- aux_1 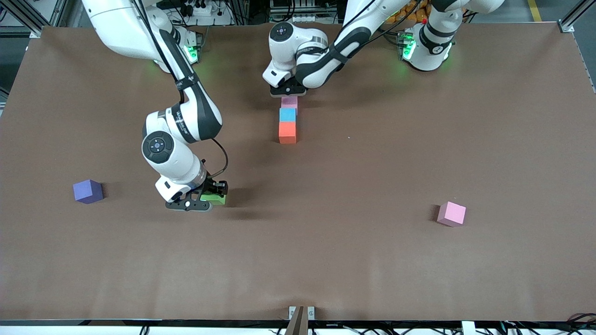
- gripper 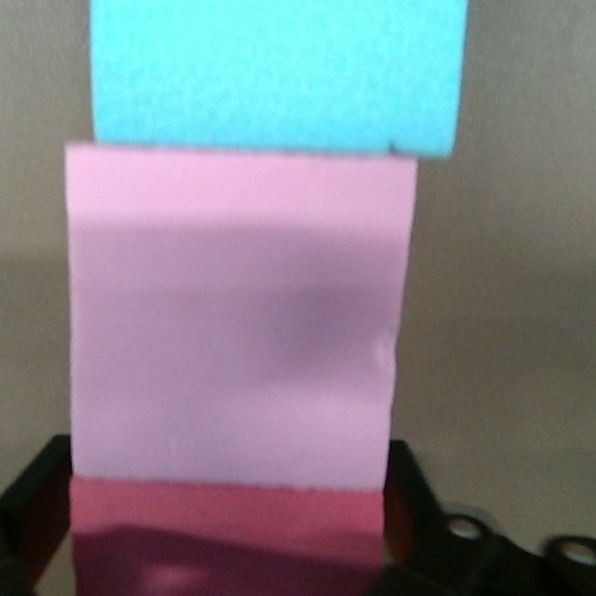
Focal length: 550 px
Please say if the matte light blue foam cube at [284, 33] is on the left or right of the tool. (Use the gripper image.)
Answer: right
